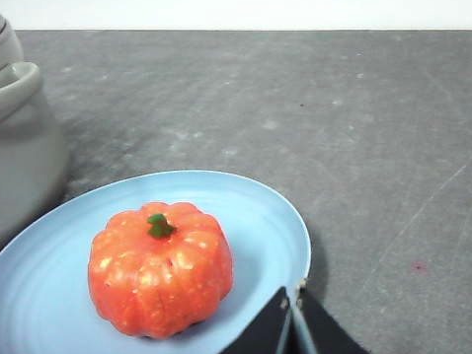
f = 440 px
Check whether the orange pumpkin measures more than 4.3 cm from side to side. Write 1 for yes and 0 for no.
1
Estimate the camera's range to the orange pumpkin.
Approximately 22.9 cm.
